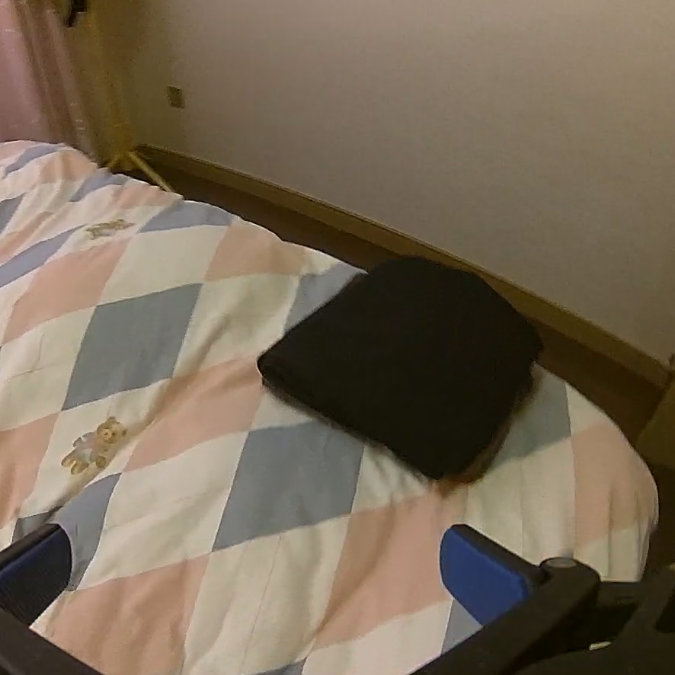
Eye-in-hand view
The folded black garment at (x=409, y=363) — depth in millimetres?

About 559 mm.

Check whether the folded black garment at (x=409, y=363) measures more than 100 mm from side to side.

Yes.

